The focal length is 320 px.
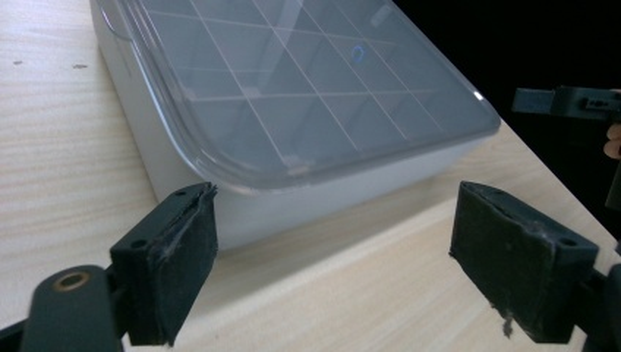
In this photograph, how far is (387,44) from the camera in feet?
1.11

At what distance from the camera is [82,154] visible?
192 millimetres

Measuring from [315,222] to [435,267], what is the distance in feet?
0.39

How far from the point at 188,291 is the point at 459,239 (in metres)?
0.08

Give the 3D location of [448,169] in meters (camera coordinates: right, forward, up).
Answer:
(0.170, 0.390, 0.009)

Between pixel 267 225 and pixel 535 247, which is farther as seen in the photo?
pixel 267 225

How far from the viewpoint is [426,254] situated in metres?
0.28

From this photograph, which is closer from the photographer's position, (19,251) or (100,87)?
(19,251)

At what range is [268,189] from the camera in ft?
0.46

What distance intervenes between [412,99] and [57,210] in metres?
0.27

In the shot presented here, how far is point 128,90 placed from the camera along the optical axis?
0.609ft

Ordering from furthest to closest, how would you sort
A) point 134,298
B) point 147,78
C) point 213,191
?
point 147,78, point 213,191, point 134,298

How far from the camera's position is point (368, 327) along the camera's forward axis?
211 mm

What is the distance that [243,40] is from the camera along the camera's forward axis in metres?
0.23

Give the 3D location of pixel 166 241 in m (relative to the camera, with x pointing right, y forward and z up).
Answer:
(-0.031, 0.069, -0.014)

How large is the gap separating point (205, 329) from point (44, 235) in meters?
0.09

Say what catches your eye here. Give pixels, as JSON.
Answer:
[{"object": "box", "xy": [293, 109]}]

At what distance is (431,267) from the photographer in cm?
27.2
